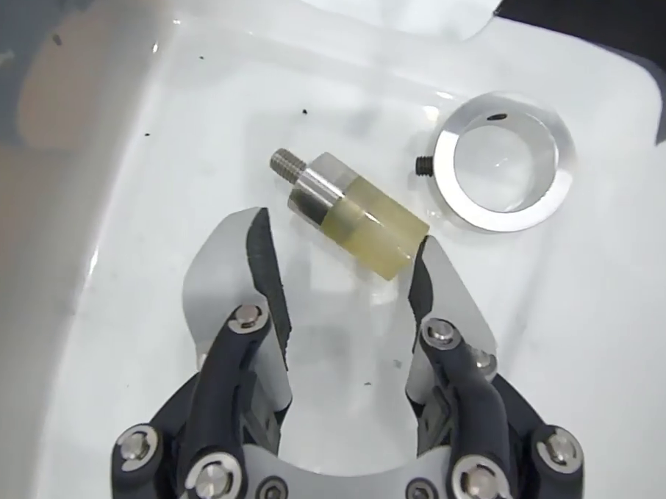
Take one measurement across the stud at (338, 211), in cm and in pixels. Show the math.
True span ≈ 2.4 cm
Edge pixels: (323, 234), (363, 178)
Span in the image = √((363 − 323)² + (234 − 178)²) = 69 px
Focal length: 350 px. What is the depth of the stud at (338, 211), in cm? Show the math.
Distance from the camera = focal length × true span / span in the image = 350 × 2.4 / 69 = 12.2 cm
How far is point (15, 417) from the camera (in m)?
0.129
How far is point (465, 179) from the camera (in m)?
0.136
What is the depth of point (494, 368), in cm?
8.4
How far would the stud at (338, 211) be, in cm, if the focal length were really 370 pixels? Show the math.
Distance from the camera = focal length × true span / span in the image = 370 × 2.4 / 69 = 12.9 cm
